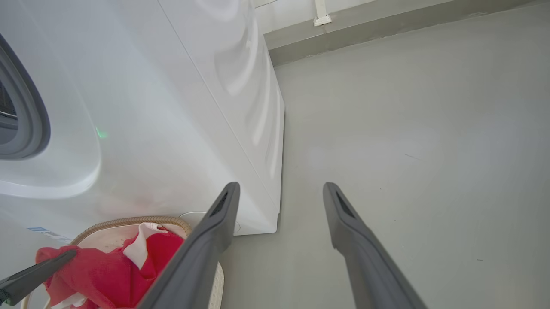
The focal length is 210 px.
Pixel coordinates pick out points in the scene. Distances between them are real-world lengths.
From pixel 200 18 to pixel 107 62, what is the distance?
119 mm

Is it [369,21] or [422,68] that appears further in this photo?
[369,21]

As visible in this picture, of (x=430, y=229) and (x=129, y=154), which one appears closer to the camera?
(x=129, y=154)

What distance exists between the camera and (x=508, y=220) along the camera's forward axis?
0.311m

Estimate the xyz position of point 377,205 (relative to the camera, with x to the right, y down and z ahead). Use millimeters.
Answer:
(196, 99, 394)

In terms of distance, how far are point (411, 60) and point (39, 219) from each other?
1.068 meters

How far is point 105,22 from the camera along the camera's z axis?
0.449 ft

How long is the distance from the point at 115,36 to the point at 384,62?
0.773 metres

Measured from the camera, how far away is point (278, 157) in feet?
1.634

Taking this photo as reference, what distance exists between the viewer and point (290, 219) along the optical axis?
430 mm

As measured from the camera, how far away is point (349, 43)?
85.9cm

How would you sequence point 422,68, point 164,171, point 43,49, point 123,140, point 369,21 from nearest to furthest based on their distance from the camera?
point 43,49, point 123,140, point 164,171, point 422,68, point 369,21

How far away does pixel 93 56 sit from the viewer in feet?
0.509

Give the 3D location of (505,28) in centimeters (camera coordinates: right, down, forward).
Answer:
(74.2, -39.8, 62.6)

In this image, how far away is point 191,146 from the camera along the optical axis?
0.733ft

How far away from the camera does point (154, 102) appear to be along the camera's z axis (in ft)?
0.602

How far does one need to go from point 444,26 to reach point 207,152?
0.989 meters

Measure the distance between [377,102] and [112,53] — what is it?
23.50 inches

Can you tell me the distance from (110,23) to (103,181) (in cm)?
23.2

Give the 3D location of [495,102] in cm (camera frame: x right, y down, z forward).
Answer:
(50.7, -11.5, 45.8)

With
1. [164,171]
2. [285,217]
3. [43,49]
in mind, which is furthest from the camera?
[285,217]

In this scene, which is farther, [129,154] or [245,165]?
[245,165]

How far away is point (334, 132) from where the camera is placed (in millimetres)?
557
